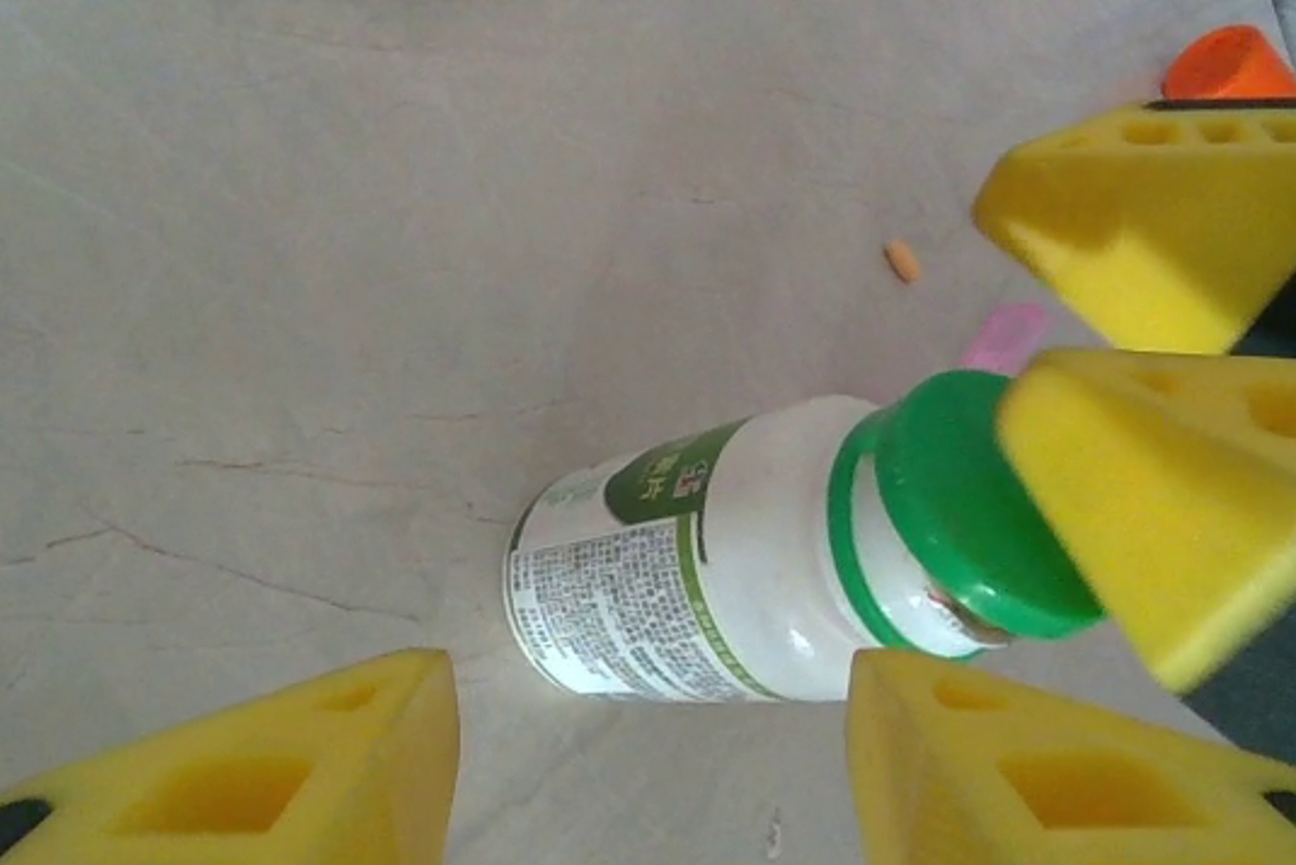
For the white bottle seen at (720, 565), the width is 44 mm.
Of the green cap seen at (958, 505) and the small orange pill seen at (904, 262), the one with the larger depth is the small orange pill.
The distance from the small orange pill seen at (904, 262) to the white bottle seen at (720, 565) is 204 mm.
